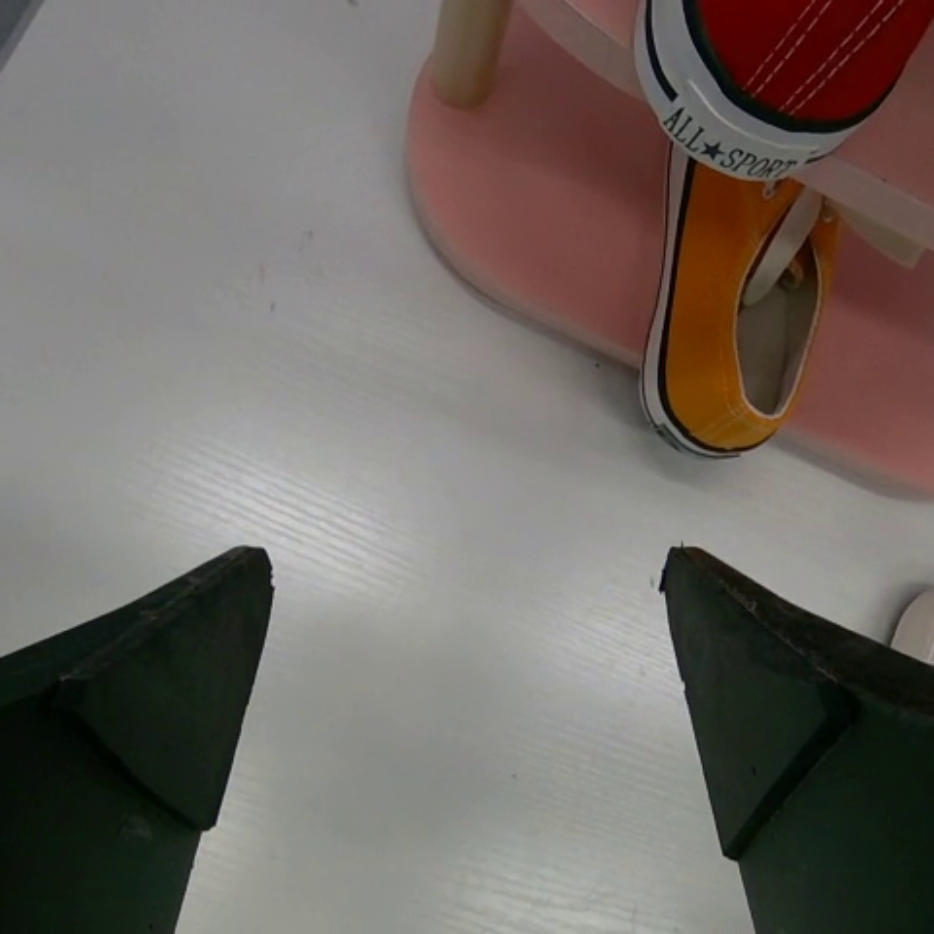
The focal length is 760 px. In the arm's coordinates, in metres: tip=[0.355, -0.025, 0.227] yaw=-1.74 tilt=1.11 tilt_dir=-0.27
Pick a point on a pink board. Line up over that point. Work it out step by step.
Pink board: pixel (536, 183)
Going straight down, the gripper lands at: (394, 608)
Offset right in the picture ≈ 0.062 m
Offset up in the picture ≈ 0.202 m
Picture right, in the arm's axes = (cos(yaw), sin(yaw)) = (cos(-1.74), sin(-1.74)) = (-0.168, -0.986)
Picture up, in the arm's axes = (-sin(yaw), cos(yaw)) = (0.986, -0.168)
Move = offset right · picture right + offset up · picture up = 0.062 · (-0.168, -0.986) + 0.202 · (0.986, -0.168) = (0.189, -0.095) m
Target = tip + move = (0.355, -0.025) + (0.189, -0.095) = (0.544, -0.120) m
Length of the move = √(0.189² + (-0.095)²) = 0.212 m
Already lined up (within 0.02 m)? 0.212 ≥ 0.02, so no
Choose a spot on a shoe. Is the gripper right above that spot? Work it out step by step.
Shoe: pixel (759, 86)
Going straight down, the gripper lands at: (394, 608)
Offset right in the picture ≈ 0.064 m
Offset up in the picture ≈ 0.105 m
Picture right, in the arm's axes = (cos(yaw), sin(yaw)) = (cos(-1.74), sin(-1.74)) = (-0.168, -0.986)
Picture up, in the arm's axes = (-sin(yaw), cos(yaw)) = (0.986, -0.168)
Move = offset right · picture right + offset up · picture up = 0.064 · (-0.168, -0.986) + 0.105 · (0.986, -0.168) = (0.093, -0.081) m
Target = tip + move = (0.355, -0.025) + (0.093, -0.081) = (0.448, -0.106) m
Length of the move = √(0.093² + (-0.081)²) = 0.123 m
Lined up (within 0.02 m)? 0.123 ≥ 0.02, so no
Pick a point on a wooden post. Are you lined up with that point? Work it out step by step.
Wooden post: pixel (462, 63)
Going straight down, the gripper lands at: (394, 608)
Offset right in the picture ≈ 0.020 m
Offset up in the picture ≈ 0.238 m
Picture right, in the arm's axes = (cos(yaw), sin(yaw)) = (cos(-1.74), sin(-1.74)) = (-0.168, -0.986)
Picture up, in the arm's axes = (-sin(yaw), cos(yaw)) = (0.986, -0.168)
Move = offset right · picture right + offset up · picture up = 0.020 · (-0.168, -0.986) + 0.238 · (0.986, -0.168) = (0.231, -0.060) m
Target = tip + move = (0.355, -0.025) + (0.231, -0.060) = (0.586, -0.085) m
Length of the move = √(0.231² + (-0.060)²) = 0.239 m
Lined up (within 0.02 m)? 0.239 ≥ 0.02, so no
